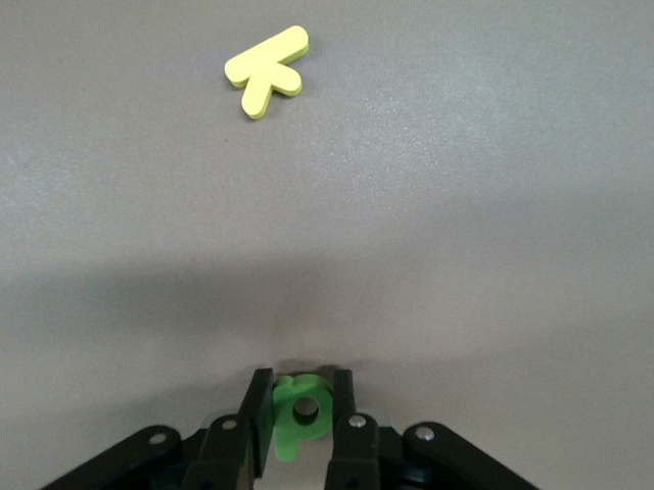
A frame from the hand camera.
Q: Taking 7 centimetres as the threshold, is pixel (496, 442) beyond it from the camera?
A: Yes.
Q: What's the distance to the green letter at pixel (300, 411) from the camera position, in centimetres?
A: I'd estimate 16.1 centimetres.
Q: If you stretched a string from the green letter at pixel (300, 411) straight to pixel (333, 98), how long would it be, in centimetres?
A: About 12.7 centimetres.
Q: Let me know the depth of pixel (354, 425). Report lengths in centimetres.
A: 11.4 centimetres.
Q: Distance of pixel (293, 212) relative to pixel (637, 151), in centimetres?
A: Around 14.4 centimetres, point to point.
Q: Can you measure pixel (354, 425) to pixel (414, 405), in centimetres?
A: About 6.3 centimetres apart.
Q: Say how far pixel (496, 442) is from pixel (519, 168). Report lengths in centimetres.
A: That's roughly 11.8 centimetres.
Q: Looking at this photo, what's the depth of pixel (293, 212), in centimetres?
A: About 15.9 centimetres from the camera.
